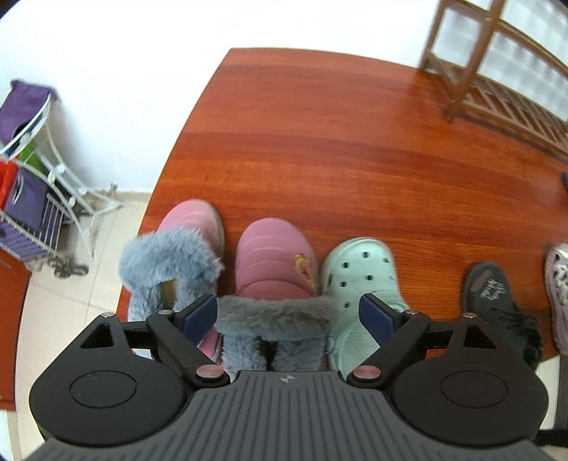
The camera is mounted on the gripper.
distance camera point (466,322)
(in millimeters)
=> It's 80 millimeters away.
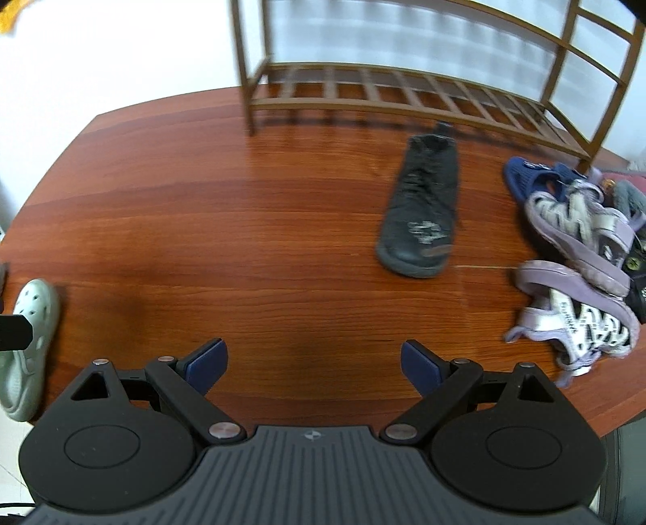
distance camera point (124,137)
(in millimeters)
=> It's 484 millimeters away.
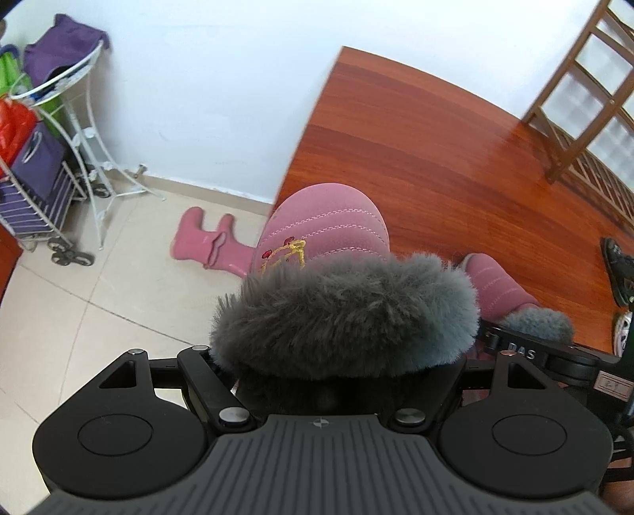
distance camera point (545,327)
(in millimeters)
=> It's 172 millimeters away.
